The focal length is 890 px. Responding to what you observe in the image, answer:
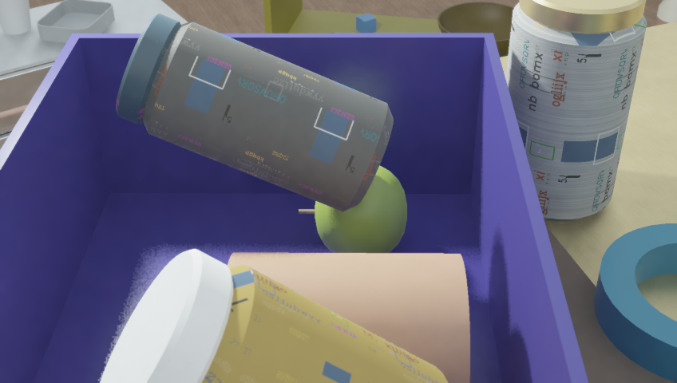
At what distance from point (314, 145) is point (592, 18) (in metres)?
0.177

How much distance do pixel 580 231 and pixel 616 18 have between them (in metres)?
0.145

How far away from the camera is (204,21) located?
3.017 m

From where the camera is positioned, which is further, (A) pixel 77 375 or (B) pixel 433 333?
(A) pixel 77 375

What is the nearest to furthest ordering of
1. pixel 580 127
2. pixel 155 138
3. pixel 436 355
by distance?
pixel 436 355 < pixel 580 127 < pixel 155 138

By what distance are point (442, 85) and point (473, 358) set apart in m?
0.176

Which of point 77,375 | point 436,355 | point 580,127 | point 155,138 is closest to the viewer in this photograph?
point 436,355

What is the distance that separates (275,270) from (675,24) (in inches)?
22.77

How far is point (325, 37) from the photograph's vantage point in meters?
0.544

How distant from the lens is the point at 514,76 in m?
0.550

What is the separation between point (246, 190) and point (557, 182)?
8.17 inches

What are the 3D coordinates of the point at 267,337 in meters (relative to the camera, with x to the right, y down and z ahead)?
(-0.022, 0.046, 0.279)

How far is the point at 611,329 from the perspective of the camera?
1.620ft

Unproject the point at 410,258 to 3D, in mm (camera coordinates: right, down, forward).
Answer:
(34, 32, 419)

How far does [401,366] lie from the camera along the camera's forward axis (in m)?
0.309

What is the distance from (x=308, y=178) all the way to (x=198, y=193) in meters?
0.168

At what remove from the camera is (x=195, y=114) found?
0.453m

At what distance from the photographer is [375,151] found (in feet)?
1.513

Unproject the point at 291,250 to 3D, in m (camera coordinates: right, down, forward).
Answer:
(-0.029, 0.037, 0.562)

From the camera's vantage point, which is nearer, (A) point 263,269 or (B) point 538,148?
(A) point 263,269

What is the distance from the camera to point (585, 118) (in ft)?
1.756

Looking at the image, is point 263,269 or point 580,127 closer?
point 263,269

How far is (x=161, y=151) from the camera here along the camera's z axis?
595 mm
